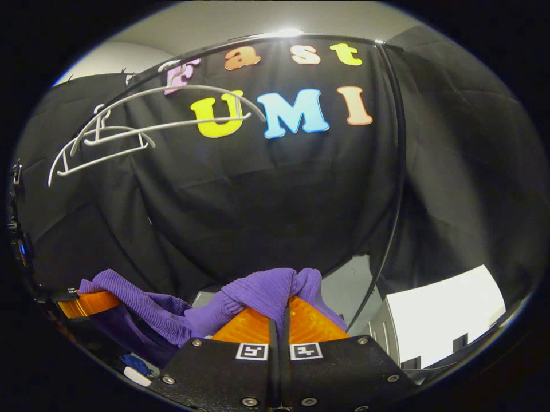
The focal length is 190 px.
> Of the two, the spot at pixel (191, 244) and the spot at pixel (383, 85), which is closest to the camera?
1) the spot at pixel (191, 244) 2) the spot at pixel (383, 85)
2
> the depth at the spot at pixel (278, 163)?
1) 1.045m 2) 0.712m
1
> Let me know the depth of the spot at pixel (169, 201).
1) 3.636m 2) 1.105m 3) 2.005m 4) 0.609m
2
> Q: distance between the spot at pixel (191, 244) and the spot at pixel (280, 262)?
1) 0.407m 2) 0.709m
2
